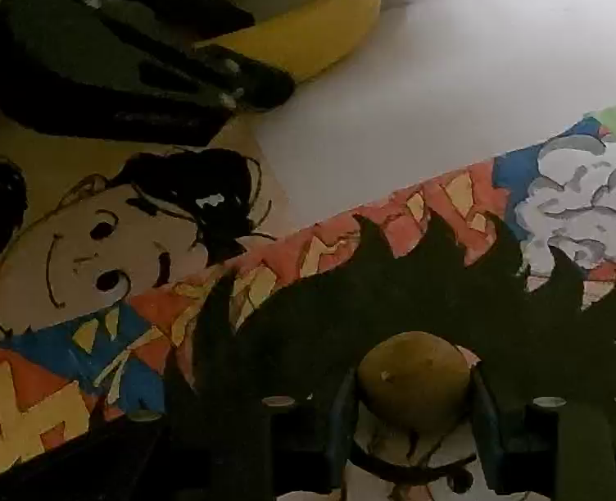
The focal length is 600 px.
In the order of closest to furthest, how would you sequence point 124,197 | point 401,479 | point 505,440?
point 505,440 → point 401,479 → point 124,197

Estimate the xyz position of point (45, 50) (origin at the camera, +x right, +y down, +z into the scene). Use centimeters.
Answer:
(-7.0, -5.0, 14.3)

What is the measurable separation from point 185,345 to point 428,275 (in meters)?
0.082

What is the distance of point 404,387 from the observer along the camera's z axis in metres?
0.135

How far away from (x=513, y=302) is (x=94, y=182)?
0.181 meters

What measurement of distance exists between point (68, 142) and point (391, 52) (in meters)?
0.161

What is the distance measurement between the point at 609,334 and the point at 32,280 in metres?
0.209

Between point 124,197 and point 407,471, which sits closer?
point 407,471

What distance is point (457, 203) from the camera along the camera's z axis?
0.692 feet

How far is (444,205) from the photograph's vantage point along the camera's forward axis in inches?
8.31

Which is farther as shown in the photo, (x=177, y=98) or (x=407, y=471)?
(x=177, y=98)

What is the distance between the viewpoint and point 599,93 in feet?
0.778

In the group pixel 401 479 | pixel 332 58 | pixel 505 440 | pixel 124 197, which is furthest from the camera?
pixel 332 58

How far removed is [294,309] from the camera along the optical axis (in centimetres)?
19.5

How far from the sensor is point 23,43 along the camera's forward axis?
0.453ft

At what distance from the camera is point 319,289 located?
0.198m

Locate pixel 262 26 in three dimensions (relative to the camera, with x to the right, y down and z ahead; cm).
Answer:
(-2.2, -9.9, 26.1)

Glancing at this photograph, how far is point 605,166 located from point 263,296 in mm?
134

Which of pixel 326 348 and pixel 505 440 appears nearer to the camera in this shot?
pixel 505 440

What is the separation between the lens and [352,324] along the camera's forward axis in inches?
7.39

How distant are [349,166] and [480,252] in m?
0.064

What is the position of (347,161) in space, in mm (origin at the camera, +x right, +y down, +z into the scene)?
(15, -34, 236)

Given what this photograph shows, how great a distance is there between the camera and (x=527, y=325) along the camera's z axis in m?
0.175
